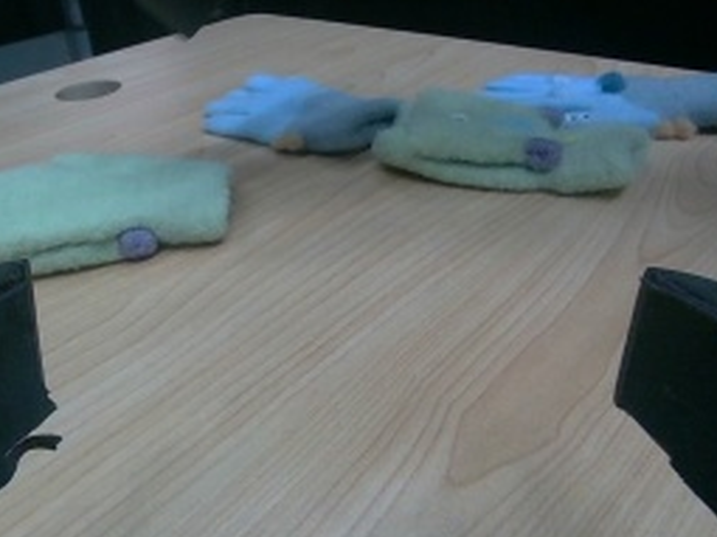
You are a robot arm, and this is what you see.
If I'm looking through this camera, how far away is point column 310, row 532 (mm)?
144
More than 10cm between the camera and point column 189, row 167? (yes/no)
yes
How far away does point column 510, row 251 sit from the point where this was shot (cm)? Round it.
25
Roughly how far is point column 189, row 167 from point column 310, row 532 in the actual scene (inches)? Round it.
7
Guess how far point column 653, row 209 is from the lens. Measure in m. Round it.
0.27
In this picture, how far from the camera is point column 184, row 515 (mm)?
146
